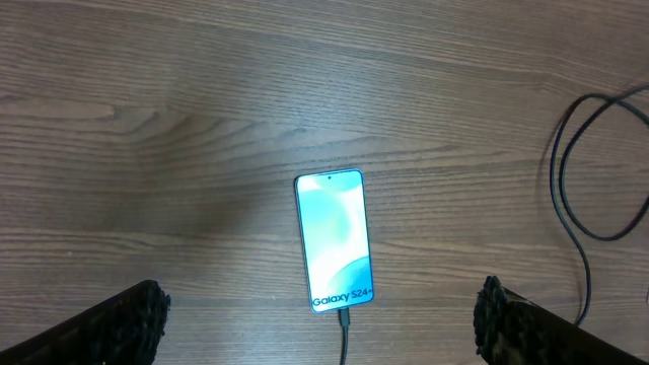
Q: Can u tell how long the phone is
A: Approximately 6.2 inches.
Q: Compute the depth of the phone in camera coordinates.
A: Close to 14.2 inches.
Q: Quick check: width of the phone?
A: Around 2.9 inches, I'd say.
